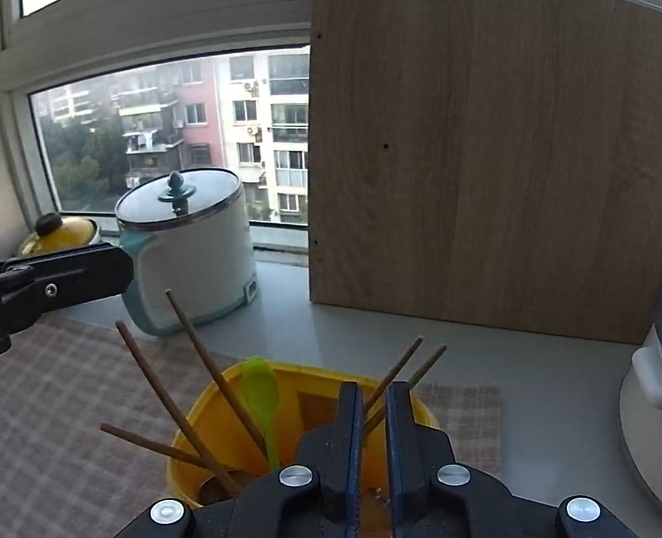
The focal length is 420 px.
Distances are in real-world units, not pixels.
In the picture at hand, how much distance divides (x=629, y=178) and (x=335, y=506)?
45.7 cm

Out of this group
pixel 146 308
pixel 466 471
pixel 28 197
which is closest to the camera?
pixel 466 471

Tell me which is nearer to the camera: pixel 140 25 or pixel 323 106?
pixel 323 106

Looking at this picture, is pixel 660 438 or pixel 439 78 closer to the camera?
pixel 660 438

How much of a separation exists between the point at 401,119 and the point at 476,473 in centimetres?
40.0

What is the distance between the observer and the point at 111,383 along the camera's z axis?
1.402ft

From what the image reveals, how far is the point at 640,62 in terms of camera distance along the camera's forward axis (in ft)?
1.01

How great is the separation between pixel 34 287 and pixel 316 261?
1.352 ft

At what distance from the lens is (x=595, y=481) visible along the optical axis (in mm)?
293

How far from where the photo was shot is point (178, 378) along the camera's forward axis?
43.6 centimetres

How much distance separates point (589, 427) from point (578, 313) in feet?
0.50

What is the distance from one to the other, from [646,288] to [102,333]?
27.55 inches

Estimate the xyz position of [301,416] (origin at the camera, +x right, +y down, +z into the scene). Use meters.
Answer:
(-0.023, 0.105, 0.285)

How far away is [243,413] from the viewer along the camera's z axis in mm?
252

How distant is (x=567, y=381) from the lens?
40.1 cm

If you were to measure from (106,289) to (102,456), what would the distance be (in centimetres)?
30.6

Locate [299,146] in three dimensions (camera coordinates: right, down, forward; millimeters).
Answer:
(-49, -180, 598)

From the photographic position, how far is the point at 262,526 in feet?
0.20

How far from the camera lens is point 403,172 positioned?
1.446 ft

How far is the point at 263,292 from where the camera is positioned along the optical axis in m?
0.57

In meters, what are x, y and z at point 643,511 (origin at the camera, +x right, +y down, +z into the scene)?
(0.279, 0.221, 0.252)

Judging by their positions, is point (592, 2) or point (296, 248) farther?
point (296, 248)

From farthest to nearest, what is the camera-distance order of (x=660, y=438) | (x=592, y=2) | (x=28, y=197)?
1. (x=28, y=197)
2. (x=592, y=2)
3. (x=660, y=438)
